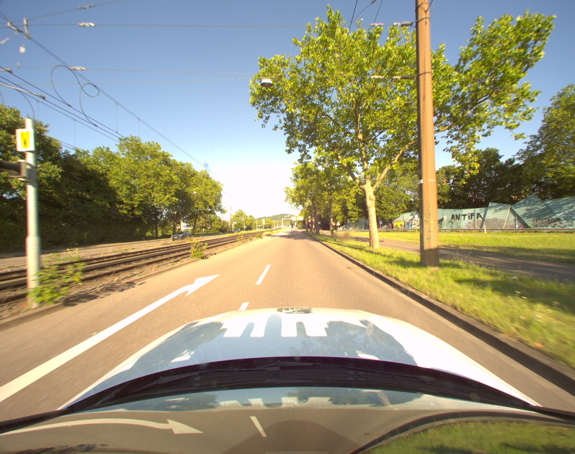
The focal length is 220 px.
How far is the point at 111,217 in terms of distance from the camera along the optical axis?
33.6 metres

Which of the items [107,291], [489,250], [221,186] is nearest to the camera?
[107,291]

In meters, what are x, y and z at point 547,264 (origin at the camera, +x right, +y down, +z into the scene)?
(9.03, 1.35, 7.59)

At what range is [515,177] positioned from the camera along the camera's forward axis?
107ft

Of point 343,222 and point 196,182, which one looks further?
point 343,222

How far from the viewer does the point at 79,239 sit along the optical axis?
2729 centimetres

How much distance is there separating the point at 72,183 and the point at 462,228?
59019 mm

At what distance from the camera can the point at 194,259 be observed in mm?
9914

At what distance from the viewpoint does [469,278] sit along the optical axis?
17.0 feet

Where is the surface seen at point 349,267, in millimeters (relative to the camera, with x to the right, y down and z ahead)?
(2184, 1548, 8161)

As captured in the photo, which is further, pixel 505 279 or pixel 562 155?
pixel 562 155

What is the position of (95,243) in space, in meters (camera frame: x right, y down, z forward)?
(-27.19, 2.49, 29.82)

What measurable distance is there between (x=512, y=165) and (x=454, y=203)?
11353mm

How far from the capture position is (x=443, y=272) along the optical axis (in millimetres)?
5851

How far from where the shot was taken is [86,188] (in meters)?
29.9

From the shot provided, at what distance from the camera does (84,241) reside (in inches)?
1107

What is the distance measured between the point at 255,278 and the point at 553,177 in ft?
136

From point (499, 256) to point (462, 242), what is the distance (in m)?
6.44

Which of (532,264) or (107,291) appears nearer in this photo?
(107,291)

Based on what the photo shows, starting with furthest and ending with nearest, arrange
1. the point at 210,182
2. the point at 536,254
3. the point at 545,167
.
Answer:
1. the point at 210,182
2. the point at 545,167
3. the point at 536,254

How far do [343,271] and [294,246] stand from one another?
1016 centimetres

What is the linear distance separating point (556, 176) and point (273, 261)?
3986cm

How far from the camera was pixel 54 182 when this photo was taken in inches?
905
